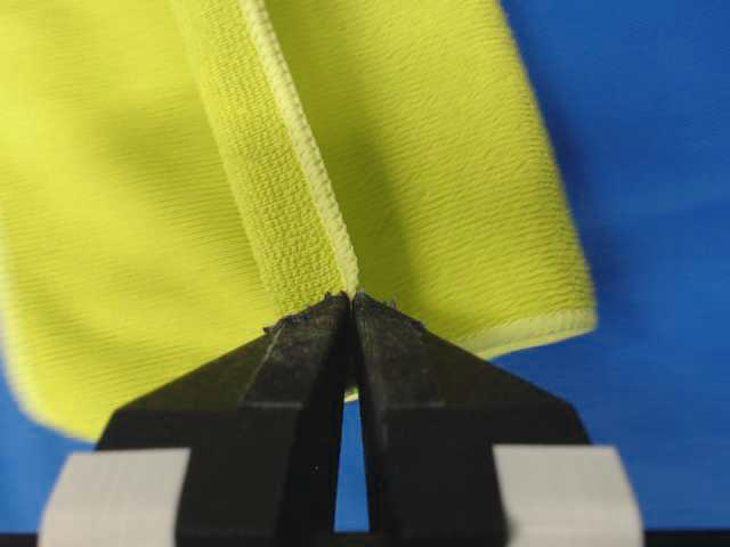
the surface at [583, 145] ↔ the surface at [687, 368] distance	70 mm
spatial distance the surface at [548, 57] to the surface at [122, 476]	185 mm
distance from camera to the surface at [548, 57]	219 mm
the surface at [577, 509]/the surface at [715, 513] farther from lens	The surface at [715, 513]
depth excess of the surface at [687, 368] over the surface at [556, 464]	132 mm
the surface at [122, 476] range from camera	77 mm
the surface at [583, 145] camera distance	216 mm
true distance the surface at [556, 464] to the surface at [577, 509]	5 mm
